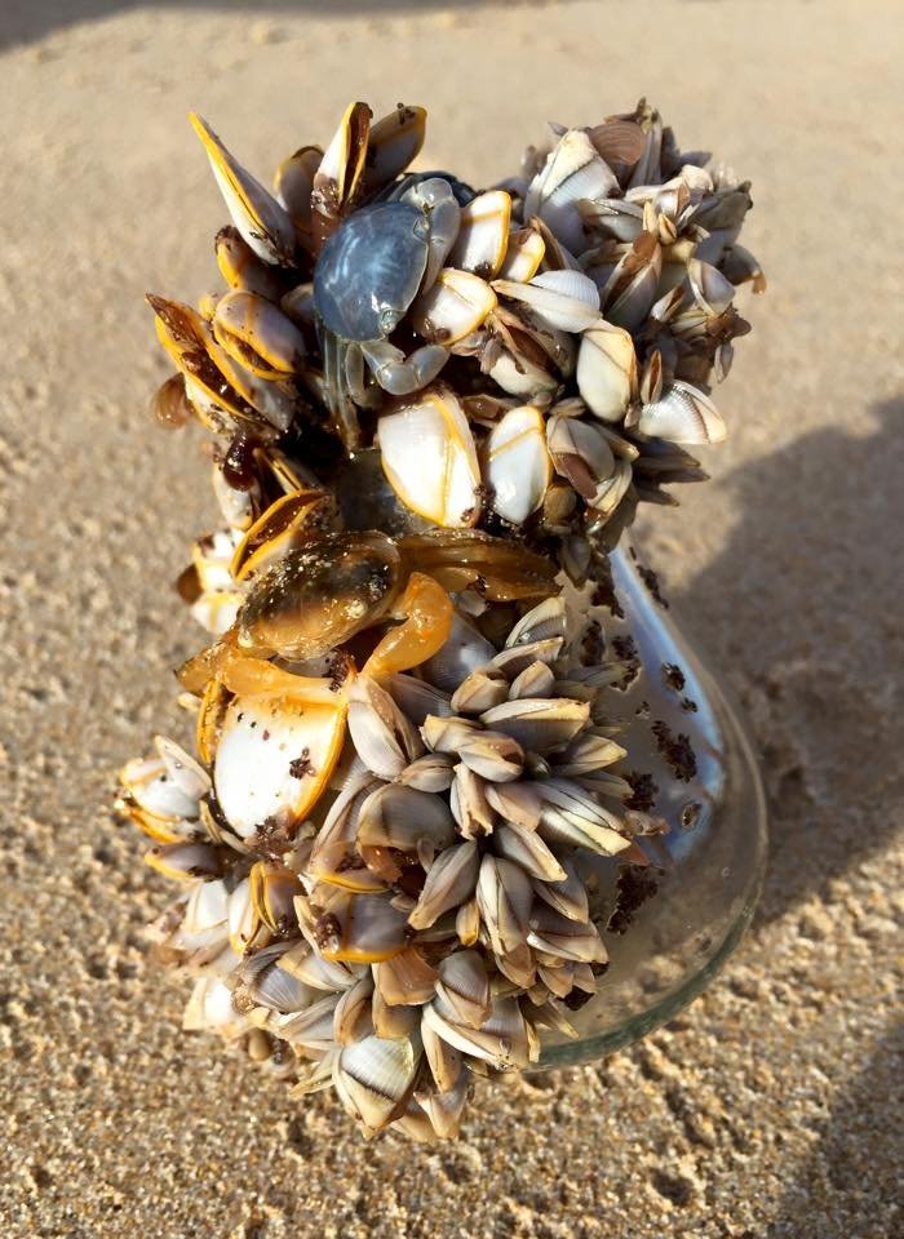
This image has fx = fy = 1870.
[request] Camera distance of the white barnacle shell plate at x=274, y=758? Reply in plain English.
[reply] Depth: 0.328 metres.
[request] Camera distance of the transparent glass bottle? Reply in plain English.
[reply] Depth: 0.372 metres.
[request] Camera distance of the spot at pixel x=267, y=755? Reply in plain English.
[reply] Depth: 0.329 metres.
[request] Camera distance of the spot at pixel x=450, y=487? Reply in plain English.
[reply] Depth: 0.328 metres.
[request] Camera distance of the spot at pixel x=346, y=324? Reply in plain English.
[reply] Depth: 0.322 metres.
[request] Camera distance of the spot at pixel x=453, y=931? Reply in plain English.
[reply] Depth: 0.314 metres.
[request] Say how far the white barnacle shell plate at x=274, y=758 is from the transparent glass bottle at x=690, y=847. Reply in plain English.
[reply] I get 0.093 metres.
